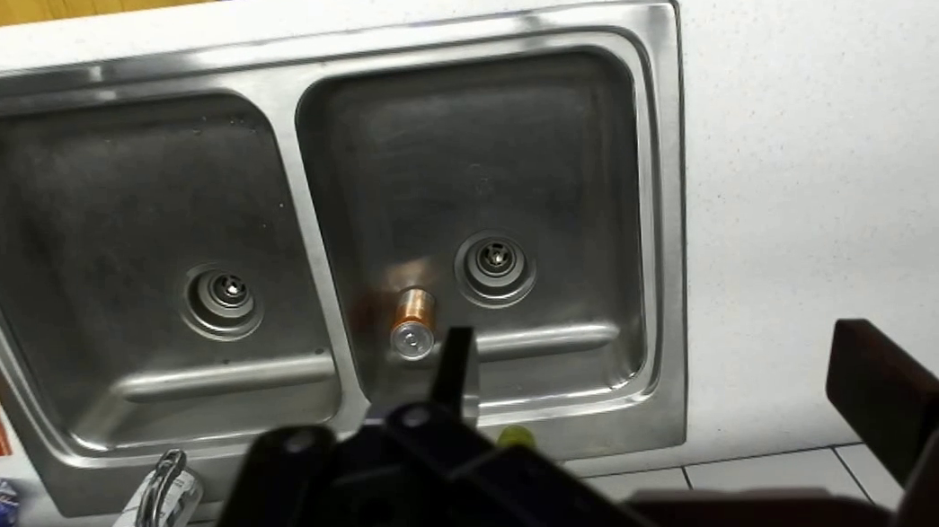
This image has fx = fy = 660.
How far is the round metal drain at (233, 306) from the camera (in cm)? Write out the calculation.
True span ≈ 11.2 cm
Edge pixels: (183, 297), (263, 312)
Span in the image = √((263 - 183)² + (312 - 297)²) = 81 px
Distance from the camera = focal length · true span / span in the image = 660 · 11.2 / 81 = 91.3 cm
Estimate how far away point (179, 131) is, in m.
0.798
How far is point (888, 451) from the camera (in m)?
0.136
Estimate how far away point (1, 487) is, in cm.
83.8
